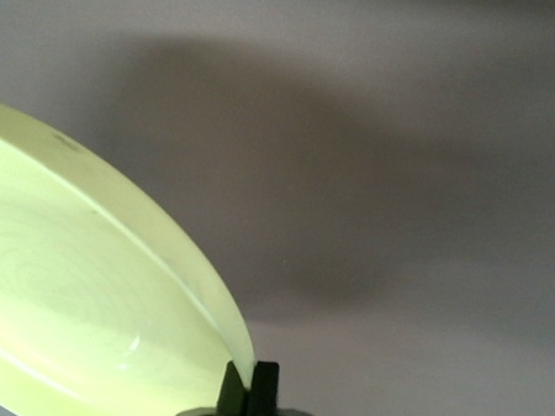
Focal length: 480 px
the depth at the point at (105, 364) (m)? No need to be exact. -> 0.20 meters
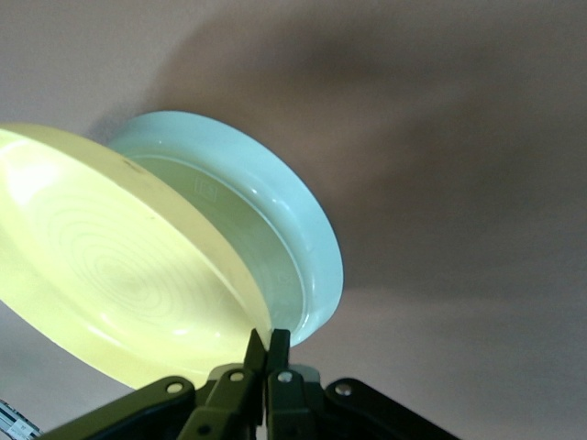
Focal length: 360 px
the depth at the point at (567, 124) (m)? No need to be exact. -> 0.13 meters
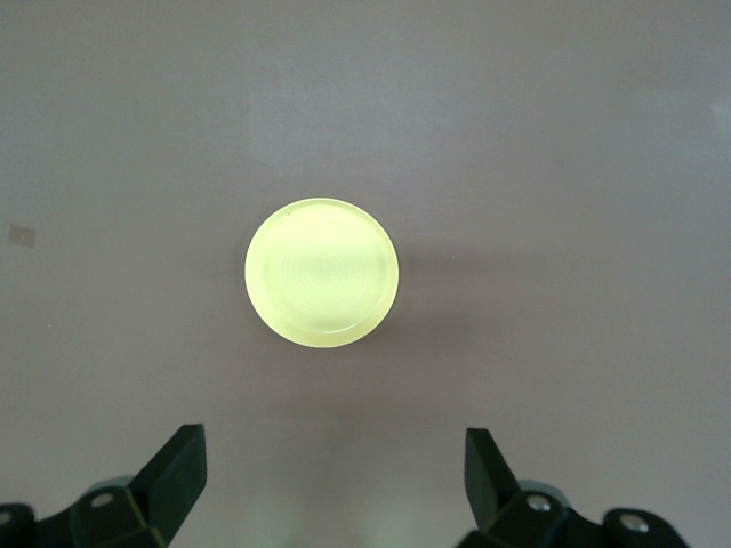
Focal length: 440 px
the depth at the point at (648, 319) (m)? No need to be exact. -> 0.58 meters
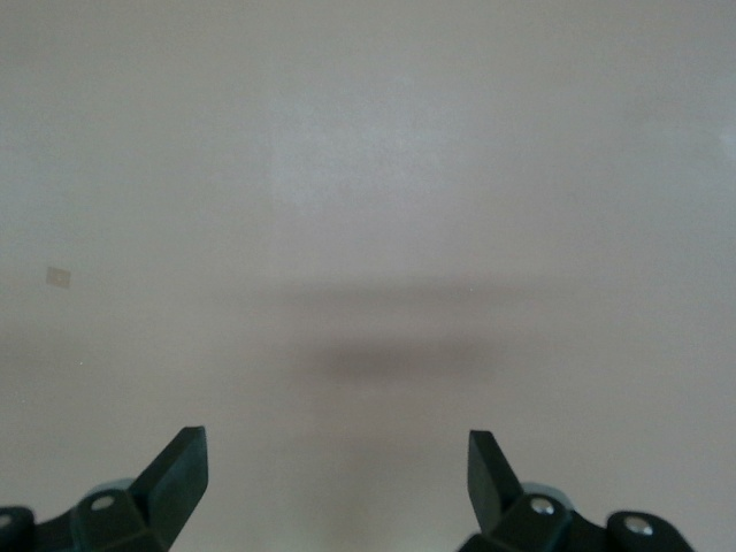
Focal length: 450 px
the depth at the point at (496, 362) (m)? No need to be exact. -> 0.58 meters
